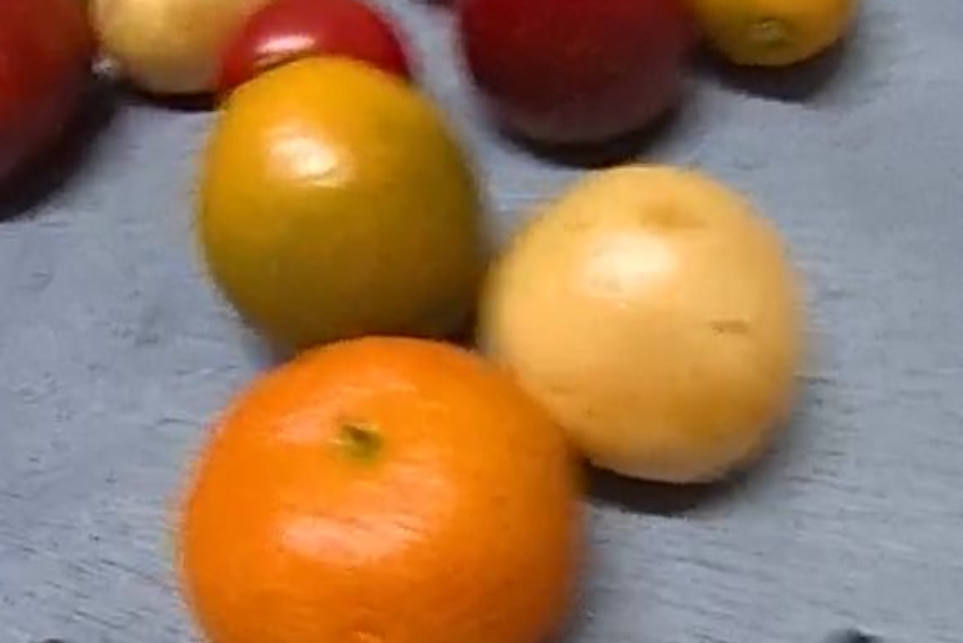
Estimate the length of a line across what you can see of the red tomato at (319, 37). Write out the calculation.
True size: about 2.5 cm
Opposite edges: (229, 46), (397, 30)
Size in pixels = sqrt((397 - 229)^2 + (46 - 30)^2) = 169 px
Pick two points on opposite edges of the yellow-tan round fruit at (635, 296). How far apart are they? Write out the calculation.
True size: about 3.7 cm
Opposite edges: (551, 204), (770, 443)
Size in pixels = sqrt((770 - 551)^2 + (443 - 204)^2) = 324 px
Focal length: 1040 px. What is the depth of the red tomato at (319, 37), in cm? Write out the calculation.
Distance = focal length * true size / size in pixels = 1040 * 2.5 / 169 = 15.4 cm
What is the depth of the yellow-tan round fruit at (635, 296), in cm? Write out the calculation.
Distance = focal length * true size / size in pixels = 1040 * 3.7 / 324 = 11.9 cm
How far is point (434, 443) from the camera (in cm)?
10.1
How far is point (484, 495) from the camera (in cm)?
9.9
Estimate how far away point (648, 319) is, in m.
0.11
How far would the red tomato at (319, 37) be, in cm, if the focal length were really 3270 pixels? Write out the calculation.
Distance = focal length * true size / size in pixels = 3270 * 2.5 / 169 = 48.4 cm
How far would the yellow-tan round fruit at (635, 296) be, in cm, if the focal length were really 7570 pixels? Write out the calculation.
Distance = focal length * true size / size in pixels = 7570 * 3.7 / 324 = 86.4 cm
